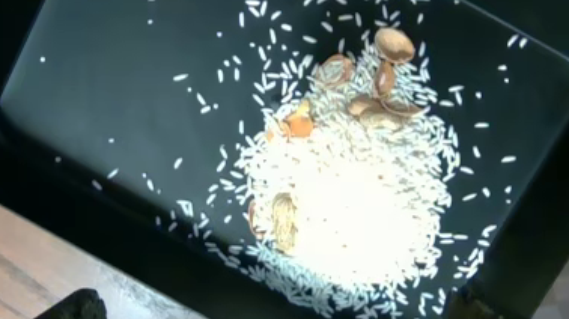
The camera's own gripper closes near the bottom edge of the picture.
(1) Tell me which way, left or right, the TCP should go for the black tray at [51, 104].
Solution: Left.
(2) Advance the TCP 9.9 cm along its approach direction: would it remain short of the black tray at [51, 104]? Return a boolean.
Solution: True
